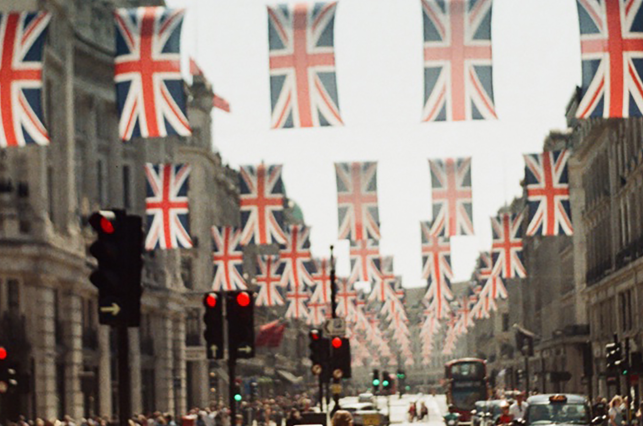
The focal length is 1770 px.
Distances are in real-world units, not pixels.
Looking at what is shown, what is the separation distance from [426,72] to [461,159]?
25584mm

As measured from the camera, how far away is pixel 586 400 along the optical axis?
4486cm

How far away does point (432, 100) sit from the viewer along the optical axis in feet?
116

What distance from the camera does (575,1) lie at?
116 ft

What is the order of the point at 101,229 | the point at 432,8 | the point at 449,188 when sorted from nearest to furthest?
the point at 101,229 < the point at 432,8 < the point at 449,188

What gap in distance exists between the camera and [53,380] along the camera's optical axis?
7044cm

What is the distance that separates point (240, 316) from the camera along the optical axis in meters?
35.3

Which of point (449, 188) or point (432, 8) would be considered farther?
point (449, 188)

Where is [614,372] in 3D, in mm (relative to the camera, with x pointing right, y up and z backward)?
(8688, -4742, -52327)

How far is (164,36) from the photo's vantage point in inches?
1538

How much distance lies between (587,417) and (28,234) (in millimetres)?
31440

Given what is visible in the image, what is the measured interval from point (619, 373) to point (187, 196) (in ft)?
62.3

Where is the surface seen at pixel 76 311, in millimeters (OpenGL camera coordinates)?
(-10188, -4094, -74366)

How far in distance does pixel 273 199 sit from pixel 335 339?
15625mm

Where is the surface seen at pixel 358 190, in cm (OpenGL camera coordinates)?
(124, 75, -5859)

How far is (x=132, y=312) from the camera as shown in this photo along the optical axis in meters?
20.8

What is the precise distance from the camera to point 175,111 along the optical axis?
3919cm

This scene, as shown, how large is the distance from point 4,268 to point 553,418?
2945 cm

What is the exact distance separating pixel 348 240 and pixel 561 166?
7.80 metres

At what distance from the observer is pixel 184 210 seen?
208ft

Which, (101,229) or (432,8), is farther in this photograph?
(432,8)

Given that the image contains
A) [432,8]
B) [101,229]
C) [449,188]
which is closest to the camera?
[101,229]
